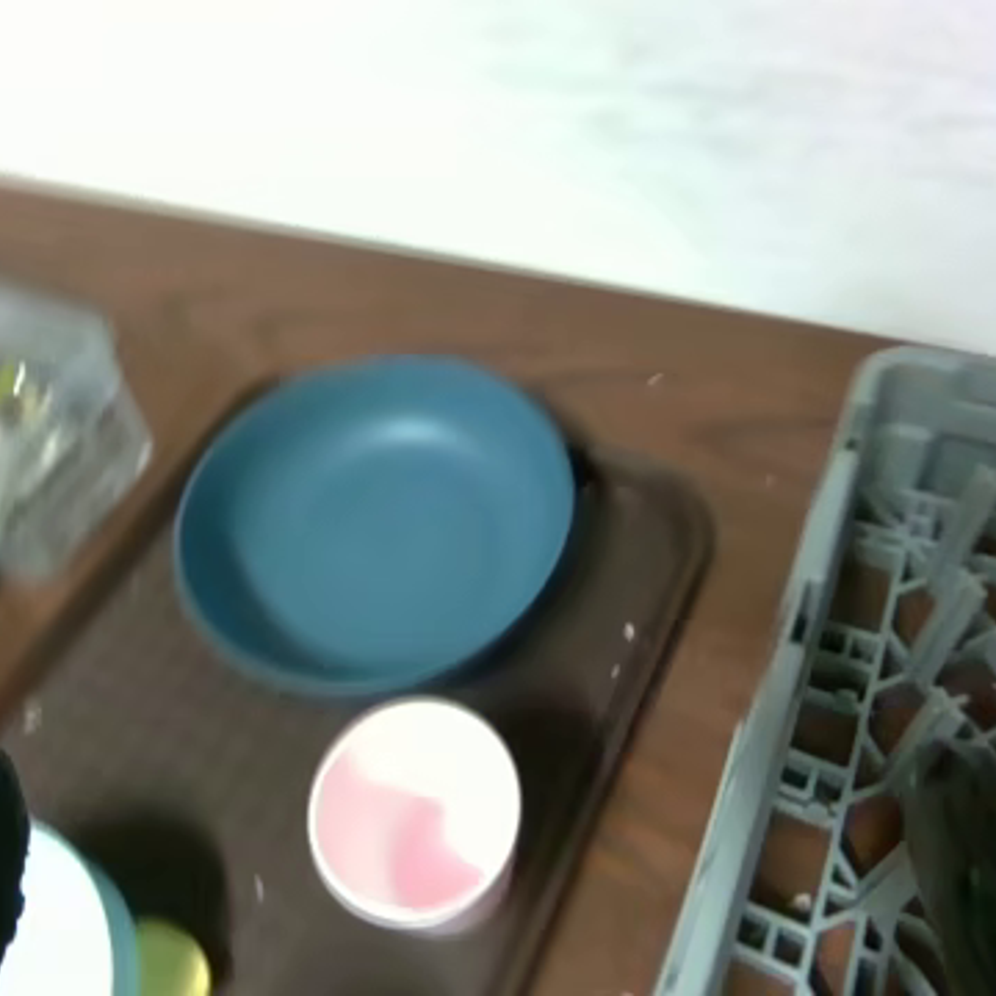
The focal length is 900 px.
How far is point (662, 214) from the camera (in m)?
0.532
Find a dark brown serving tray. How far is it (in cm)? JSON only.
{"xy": [164, 751], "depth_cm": 43.7}
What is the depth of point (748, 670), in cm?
42.0
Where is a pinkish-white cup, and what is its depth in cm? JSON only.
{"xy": [416, 803], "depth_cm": 38.1}
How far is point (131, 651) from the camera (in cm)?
47.4
